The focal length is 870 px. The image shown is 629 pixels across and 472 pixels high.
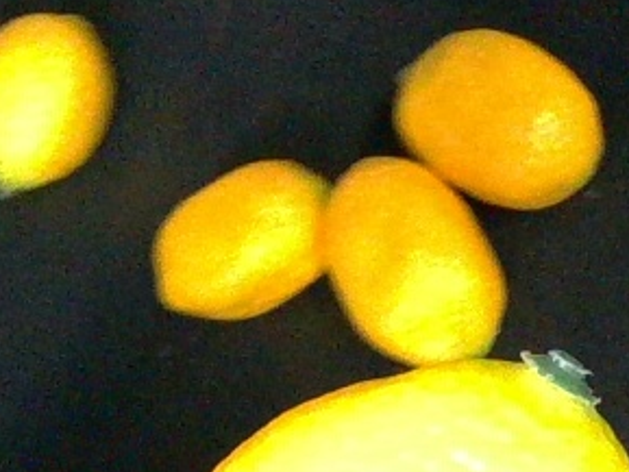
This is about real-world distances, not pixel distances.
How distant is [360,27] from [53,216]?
194 millimetres

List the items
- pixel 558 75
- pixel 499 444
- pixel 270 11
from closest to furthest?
pixel 499 444
pixel 558 75
pixel 270 11

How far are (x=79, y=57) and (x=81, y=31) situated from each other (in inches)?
0.75

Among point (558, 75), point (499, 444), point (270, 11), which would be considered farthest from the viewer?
point (270, 11)

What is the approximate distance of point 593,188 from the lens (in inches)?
13.64

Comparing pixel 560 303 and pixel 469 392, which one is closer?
pixel 469 392

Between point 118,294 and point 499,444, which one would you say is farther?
point 118,294

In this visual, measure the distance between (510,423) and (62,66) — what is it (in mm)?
397

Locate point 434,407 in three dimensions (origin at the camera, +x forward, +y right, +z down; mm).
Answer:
(87, 12, 18)

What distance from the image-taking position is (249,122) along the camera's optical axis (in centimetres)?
43.8

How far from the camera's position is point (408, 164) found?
1.140ft

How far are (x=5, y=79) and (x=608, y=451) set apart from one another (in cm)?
41.0

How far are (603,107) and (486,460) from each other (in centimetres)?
30.3

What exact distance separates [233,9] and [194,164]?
0.087m

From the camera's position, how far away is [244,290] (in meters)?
0.356

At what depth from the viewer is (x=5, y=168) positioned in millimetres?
448

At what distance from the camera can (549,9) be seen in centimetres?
38.6

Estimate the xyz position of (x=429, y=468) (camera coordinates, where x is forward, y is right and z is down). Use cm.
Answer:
(8.2, 1.1, 2.3)

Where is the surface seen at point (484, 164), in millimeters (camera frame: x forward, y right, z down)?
(326, 63, -26)

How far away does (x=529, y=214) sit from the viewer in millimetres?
353

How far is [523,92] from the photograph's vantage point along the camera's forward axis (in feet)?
1.058

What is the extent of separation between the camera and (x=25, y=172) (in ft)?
1.470

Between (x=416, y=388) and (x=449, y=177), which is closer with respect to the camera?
(x=416, y=388)
